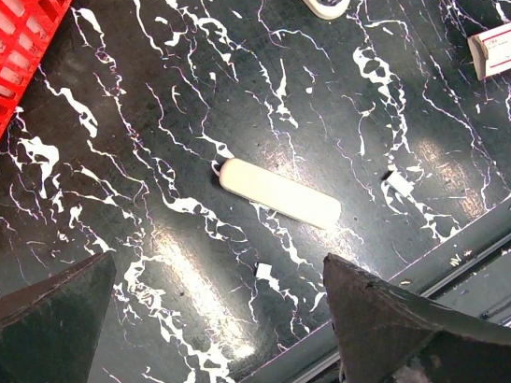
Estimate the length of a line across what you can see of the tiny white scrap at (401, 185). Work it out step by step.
Real span: about 2.8 cm
Edges: (389, 174), (410, 193)
Apparent span = sqrt((410 - 389)^2 + (193 - 174)^2) = 28 px
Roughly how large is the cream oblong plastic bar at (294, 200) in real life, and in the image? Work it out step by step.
Real span: about 10.4 cm
Edges: (220, 169), (338, 218)
Apparent span = sqrt((338 - 220)^2 + (218 - 169)^2) = 128 px
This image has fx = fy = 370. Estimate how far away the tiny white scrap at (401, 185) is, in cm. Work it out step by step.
Depth = focal length * real span / apparent span = 370 * 2.8 / 28 = 37.0 cm
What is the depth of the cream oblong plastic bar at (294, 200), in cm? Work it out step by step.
Depth = focal length * real span / apparent span = 370 * 10.4 / 128 = 30.1 cm
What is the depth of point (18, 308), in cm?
8.6
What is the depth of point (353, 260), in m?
0.353
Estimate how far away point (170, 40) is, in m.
0.331
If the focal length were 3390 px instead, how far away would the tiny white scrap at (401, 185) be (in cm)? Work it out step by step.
Depth = focal length * real span / apparent span = 3390 * 2.8 / 28 = 339.0 cm
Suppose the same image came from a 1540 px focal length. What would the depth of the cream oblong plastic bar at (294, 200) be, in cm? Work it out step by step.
Depth = focal length * real span / apparent span = 1540 * 10.4 / 128 = 125.1 cm
